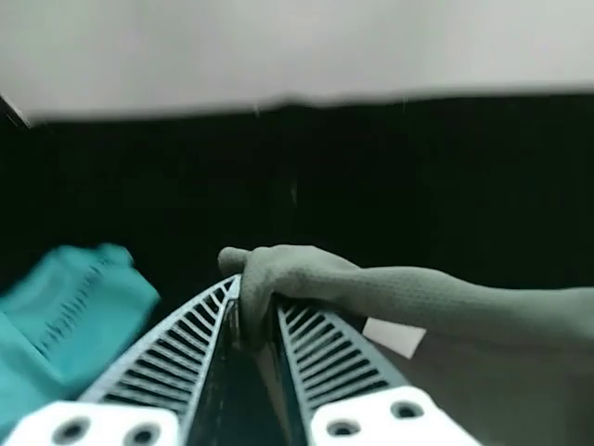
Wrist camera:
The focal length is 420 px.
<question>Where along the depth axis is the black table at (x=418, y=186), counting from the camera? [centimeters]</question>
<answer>46.9 centimeters</answer>
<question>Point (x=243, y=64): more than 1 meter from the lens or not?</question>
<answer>No</answer>
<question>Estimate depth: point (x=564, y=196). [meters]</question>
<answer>0.417 meters</answer>
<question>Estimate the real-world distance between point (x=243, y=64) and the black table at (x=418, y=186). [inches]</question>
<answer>9.9 inches</answer>
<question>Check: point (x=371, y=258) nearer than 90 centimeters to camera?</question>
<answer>Yes</answer>
